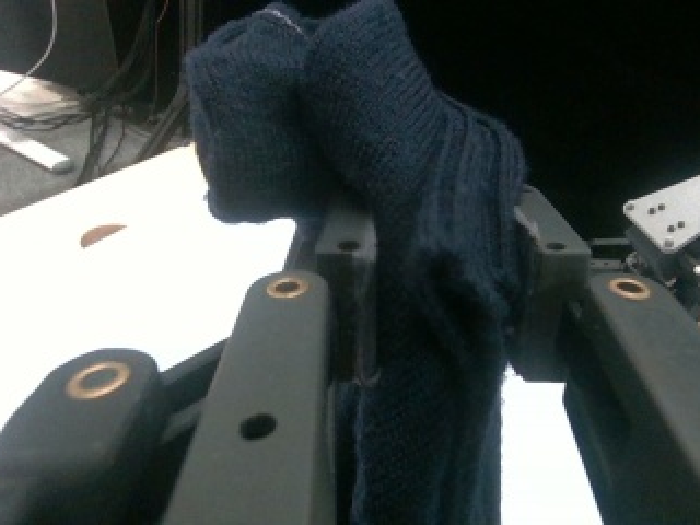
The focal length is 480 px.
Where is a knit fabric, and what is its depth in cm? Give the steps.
Location: (270, 180)
Opposite edges: (193, 125), (297, 109)
Apparent size = sqrt((297 - 193)**2 + (125 - 109)**2) = 105 px
Actual size ~ 2.4 cm
Depth = focal length * actual size / apparent size = 480 * 2.4 / 105 = 11.0 cm
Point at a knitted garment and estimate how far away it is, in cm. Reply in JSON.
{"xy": [425, 156], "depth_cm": 9.9}
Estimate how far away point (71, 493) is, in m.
0.049
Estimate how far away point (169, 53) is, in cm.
167.3
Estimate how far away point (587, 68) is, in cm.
108.8
